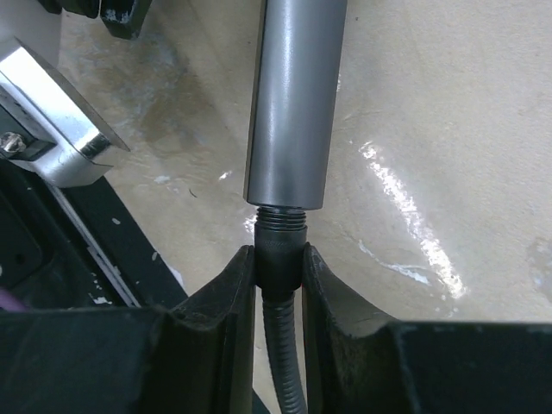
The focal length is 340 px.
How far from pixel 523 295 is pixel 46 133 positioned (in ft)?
0.76

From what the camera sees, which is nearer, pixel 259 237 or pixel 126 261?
pixel 259 237

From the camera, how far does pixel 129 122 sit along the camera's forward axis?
0.20 m

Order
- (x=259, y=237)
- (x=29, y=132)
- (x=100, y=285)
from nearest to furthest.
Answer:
(x=29, y=132), (x=259, y=237), (x=100, y=285)

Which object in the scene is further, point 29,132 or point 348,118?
point 348,118

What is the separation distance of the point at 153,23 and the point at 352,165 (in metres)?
0.14

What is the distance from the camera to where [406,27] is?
0.18 metres

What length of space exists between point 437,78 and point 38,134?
0.18 m

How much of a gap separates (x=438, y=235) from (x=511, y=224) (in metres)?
0.04

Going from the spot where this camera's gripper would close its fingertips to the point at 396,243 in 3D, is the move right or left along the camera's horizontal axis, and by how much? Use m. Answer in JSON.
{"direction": "right", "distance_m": 0.065}

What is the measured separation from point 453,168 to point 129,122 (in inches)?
7.23

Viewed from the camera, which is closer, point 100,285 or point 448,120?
point 448,120

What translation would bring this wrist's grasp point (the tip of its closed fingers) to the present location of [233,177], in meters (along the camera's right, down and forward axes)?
(-0.027, -0.038, 0.045)

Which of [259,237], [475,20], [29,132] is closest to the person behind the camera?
[29,132]

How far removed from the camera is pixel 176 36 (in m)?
0.19

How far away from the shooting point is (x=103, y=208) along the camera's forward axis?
0.21 m

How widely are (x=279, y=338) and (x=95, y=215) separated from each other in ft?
0.49

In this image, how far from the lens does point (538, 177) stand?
7.05 inches

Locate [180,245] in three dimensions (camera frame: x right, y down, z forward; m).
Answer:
(-0.061, 0.020, 0.202)

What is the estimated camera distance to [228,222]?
0.648 ft

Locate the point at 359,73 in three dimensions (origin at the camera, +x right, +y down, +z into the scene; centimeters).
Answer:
(4.1, -7.4, 18.1)

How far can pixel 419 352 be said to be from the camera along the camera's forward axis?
3.2 centimetres

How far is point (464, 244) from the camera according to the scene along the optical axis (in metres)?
0.19

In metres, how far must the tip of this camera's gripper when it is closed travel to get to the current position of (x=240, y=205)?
0.06

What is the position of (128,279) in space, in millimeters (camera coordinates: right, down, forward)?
(-98, 42, 214)

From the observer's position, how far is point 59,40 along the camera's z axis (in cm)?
12.7

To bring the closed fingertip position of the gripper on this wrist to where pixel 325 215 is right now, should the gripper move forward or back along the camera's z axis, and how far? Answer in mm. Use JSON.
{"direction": "forward", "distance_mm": 43}
